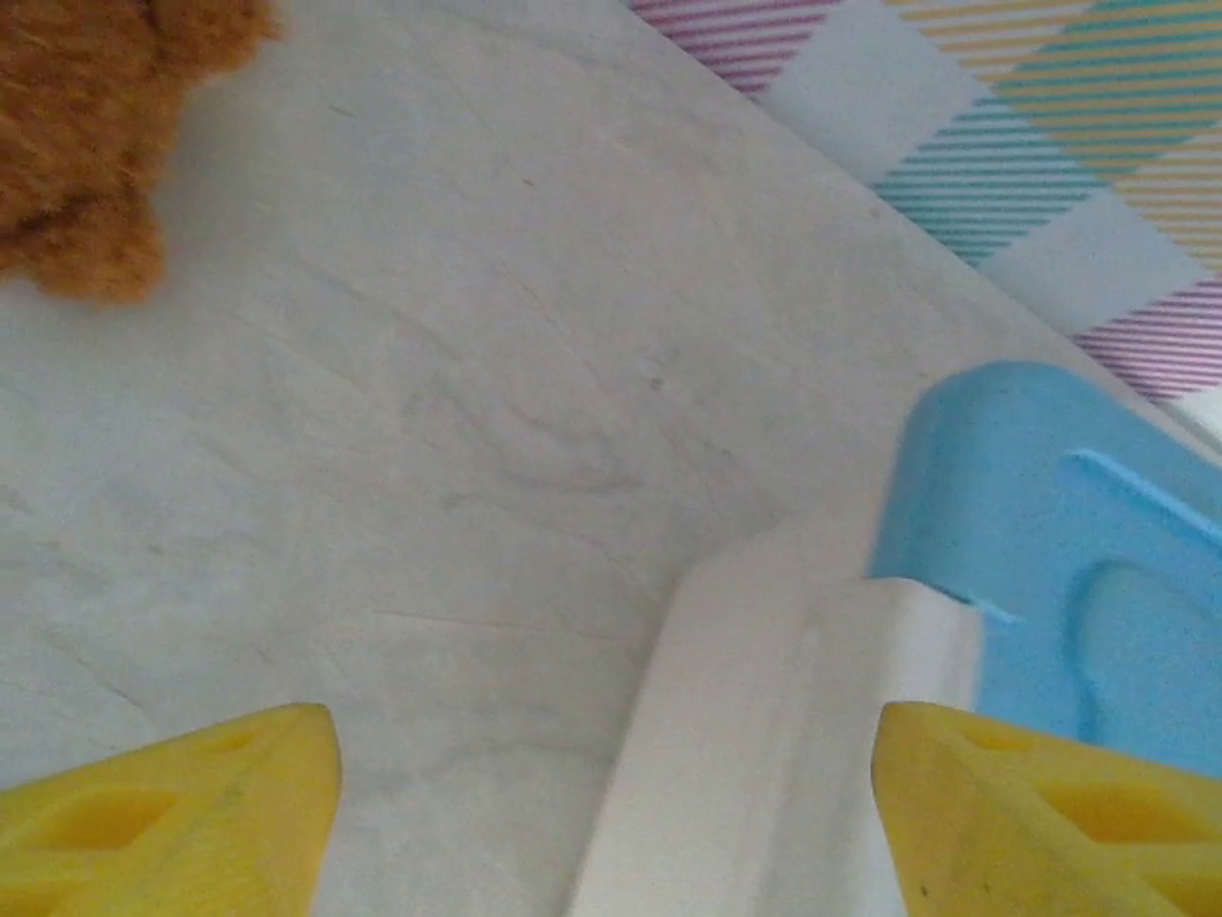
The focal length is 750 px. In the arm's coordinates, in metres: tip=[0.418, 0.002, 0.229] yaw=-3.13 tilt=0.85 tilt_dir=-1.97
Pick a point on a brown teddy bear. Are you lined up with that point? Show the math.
Brown teddy bear: pixel (86, 146)
Spot straight below the gripper: (372, 713)
Offset right in the image ≈ -0.104 m
Offset up in the image ≈ 0.159 m
Image right, in the arm's axes = (cos(yaw), sin(yaw)) = (cos(-3.13), sin(-3.13)) = (-1.000, -0.012)
Image up, in the arm's axes = (-sin(yaw), cos(yaw)) = (0.012, -1.000)
Move = offset right · image right + offset up · image up = -0.104 · (-1.000, -0.012) + 0.159 · (0.012, -1.000) = (0.106, -0.158) m
Target = tip + move = (0.418, 0.002) + (0.106, -0.158) = (0.524, -0.156) m
Length of the move = √(0.106² + (-0.158)²) = 0.190 m
Lined up (within 0.02 m)? 0.190 ≥ 0.02, so no
